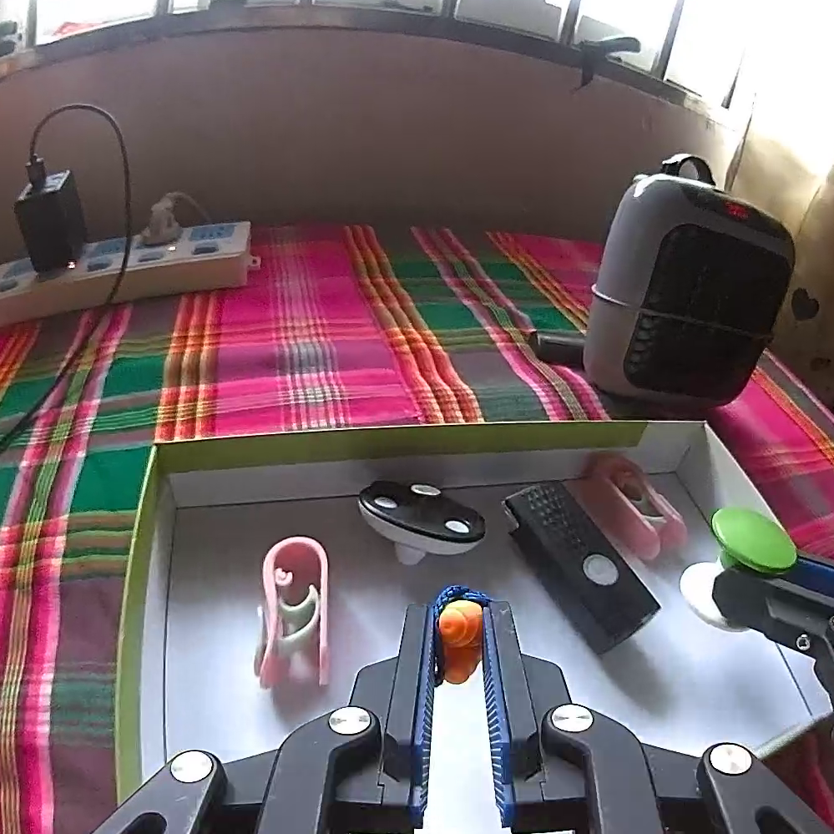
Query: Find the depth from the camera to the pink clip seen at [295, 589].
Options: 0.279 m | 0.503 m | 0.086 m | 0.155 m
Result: 0.155 m
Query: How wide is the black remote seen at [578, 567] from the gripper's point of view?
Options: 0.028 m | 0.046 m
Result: 0.028 m
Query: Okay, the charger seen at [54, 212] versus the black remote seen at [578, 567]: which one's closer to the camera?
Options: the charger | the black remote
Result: the black remote
